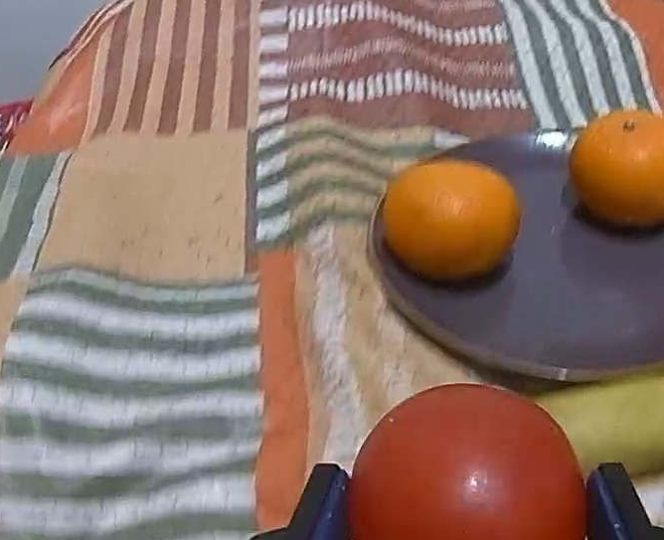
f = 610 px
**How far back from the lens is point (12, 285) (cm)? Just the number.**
28.2

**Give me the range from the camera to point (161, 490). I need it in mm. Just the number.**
225

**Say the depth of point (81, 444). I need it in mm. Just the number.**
234

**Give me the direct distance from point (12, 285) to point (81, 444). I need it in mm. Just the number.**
98

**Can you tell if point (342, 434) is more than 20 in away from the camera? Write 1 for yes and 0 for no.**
0

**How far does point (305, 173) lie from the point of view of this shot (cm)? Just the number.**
34.3

